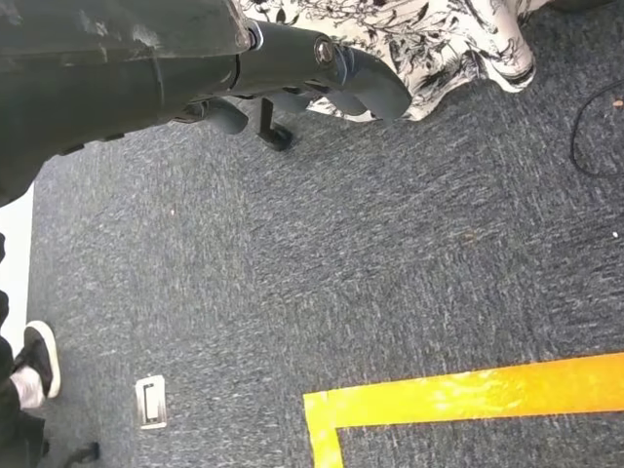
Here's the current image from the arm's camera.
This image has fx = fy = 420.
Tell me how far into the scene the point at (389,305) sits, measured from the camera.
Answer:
0.670 m
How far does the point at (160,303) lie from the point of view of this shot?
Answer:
1.075 m
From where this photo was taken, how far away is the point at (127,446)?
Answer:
1.089 m
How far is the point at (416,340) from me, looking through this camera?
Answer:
0.634 m
